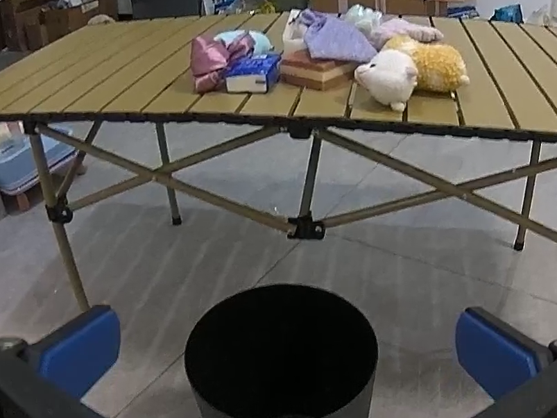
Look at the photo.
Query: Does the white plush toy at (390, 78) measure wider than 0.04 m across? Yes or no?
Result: yes
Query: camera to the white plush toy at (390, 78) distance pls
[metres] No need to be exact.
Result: About 0.52 m.
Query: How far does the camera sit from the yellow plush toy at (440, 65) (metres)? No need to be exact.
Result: Roughly 0.55 m from the viewpoint.
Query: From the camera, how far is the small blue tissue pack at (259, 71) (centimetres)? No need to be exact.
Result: Somewhere near 60 cm.
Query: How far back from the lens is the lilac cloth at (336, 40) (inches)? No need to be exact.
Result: Maybe 24 in.
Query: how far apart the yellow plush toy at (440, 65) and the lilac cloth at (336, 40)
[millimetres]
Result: Approximately 132 mm.
